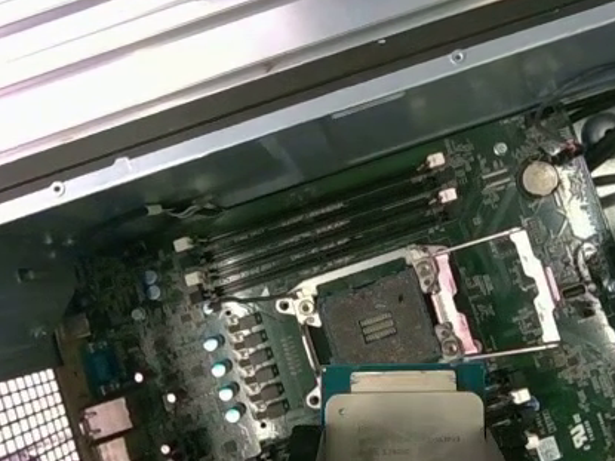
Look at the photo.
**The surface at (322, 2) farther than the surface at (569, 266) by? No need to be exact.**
Approx. 5 cm.

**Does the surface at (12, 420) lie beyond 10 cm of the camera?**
Yes.

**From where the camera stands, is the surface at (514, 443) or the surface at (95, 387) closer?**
The surface at (514, 443).

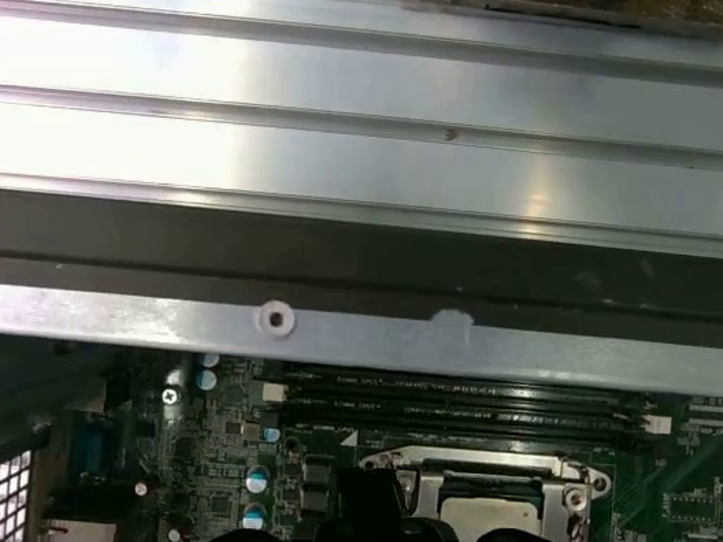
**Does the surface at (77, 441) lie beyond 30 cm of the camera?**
No.

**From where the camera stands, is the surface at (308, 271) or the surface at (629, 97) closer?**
The surface at (308, 271).

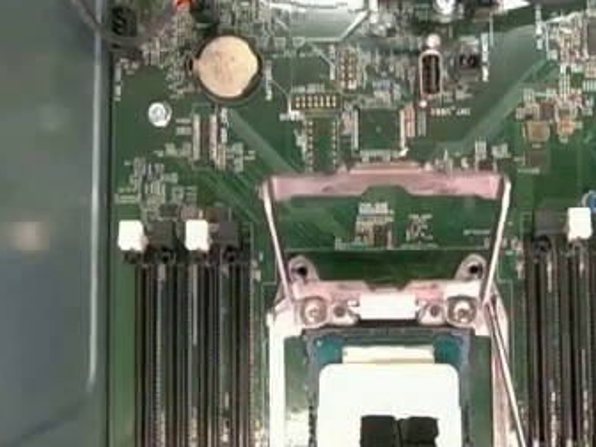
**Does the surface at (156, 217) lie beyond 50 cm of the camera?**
No.

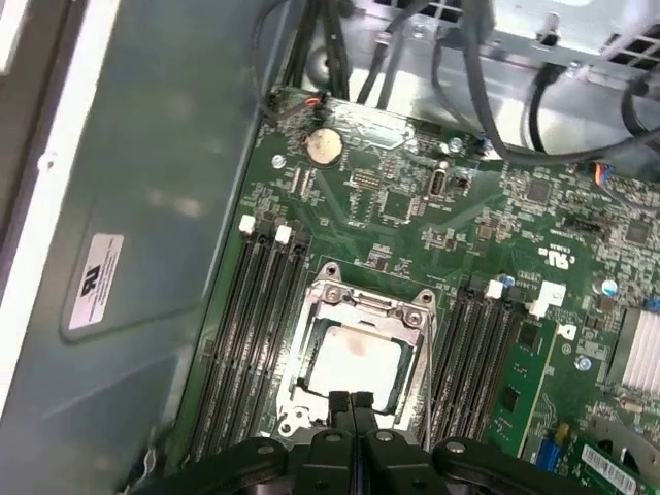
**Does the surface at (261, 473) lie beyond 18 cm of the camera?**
No.

